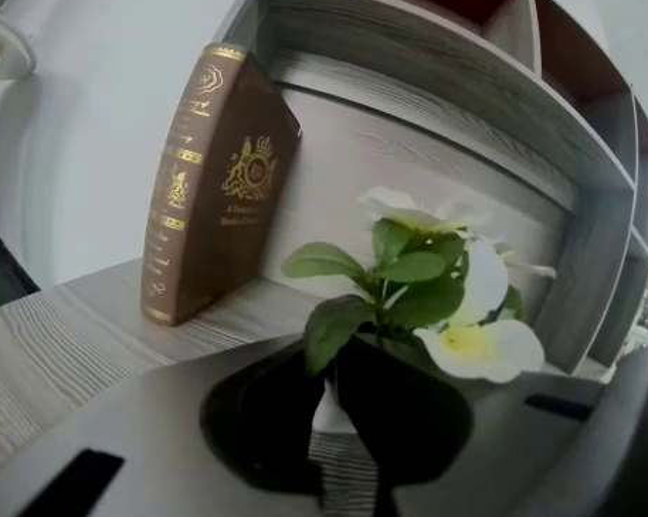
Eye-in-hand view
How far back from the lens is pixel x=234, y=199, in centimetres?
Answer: about 17.7cm
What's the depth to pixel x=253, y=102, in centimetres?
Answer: about 13.7cm
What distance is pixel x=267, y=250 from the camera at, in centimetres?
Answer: about 29.9cm
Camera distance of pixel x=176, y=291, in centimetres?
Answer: about 14.8cm
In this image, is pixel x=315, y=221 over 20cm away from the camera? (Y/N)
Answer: Y
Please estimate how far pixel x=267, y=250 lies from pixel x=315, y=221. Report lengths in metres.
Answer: about 0.080m
